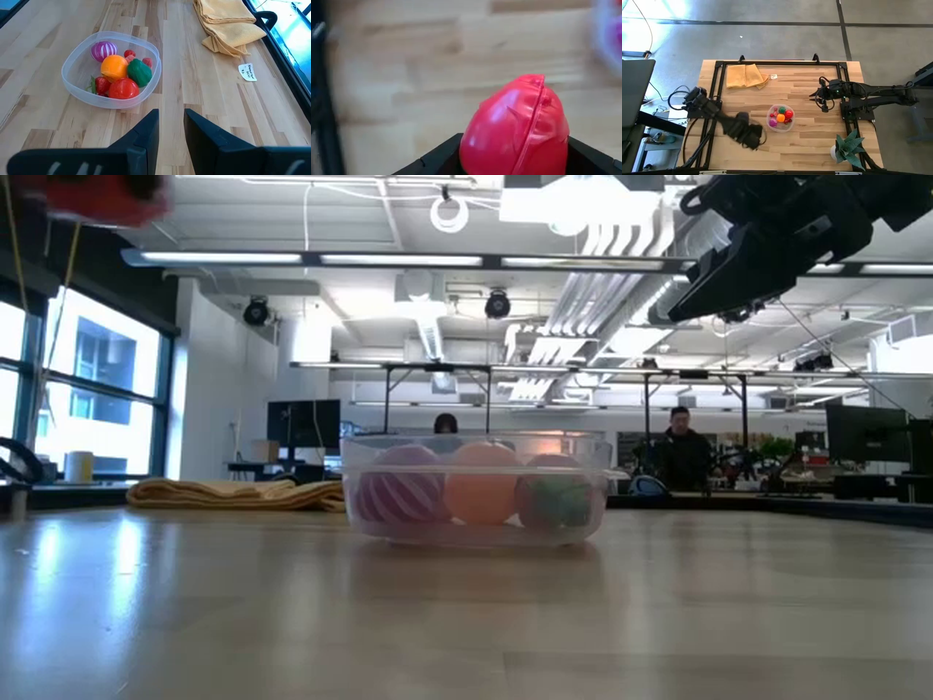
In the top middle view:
**Question:** Fingertips: closer than 1 centimeter to the red toy fruit @ [514, 144]?
1. Yes 2. No
**Answer:** 2

